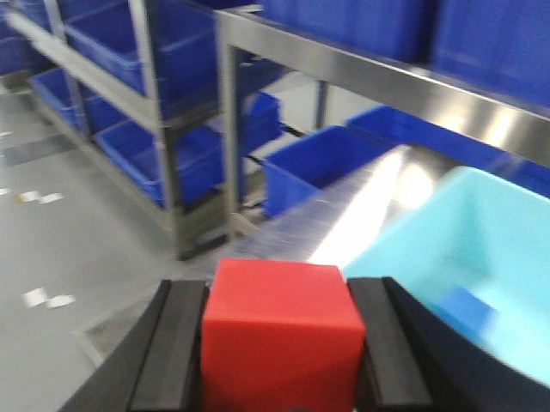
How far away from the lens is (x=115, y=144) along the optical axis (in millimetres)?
1664

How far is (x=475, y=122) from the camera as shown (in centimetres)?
50.6

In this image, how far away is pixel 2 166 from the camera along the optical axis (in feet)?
6.338

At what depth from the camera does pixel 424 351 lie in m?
0.078

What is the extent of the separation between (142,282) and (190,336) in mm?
1421

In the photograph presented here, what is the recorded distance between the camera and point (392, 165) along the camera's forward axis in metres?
0.571

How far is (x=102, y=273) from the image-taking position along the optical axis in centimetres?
144.6

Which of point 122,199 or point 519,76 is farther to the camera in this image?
point 122,199

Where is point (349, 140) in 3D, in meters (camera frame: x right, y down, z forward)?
(0.205, -0.142, 1.174)

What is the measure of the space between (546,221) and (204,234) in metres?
1.248

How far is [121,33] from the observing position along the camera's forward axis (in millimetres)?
1541

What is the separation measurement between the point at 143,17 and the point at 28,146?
1381 millimetres

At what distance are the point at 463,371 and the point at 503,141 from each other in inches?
18.77

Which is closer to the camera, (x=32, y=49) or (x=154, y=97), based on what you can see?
(x=154, y=97)

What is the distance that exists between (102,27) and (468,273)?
1483mm

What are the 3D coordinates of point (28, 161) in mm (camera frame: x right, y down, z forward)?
(-1133, -138, 1972)

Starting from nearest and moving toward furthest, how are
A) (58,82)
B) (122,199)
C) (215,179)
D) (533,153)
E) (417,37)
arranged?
(533,153) → (417,37) → (215,179) → (122,199) → (58,82)

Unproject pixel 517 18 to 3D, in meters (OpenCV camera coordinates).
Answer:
(0.303, -0.217, 0.534)

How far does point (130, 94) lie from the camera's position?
4.169 ft

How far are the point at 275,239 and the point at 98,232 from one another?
1.362 metres

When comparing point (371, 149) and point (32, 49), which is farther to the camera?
point (32, 49)

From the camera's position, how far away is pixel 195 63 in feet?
4.088

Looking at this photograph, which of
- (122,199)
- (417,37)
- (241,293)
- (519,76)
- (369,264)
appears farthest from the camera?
(122,199)
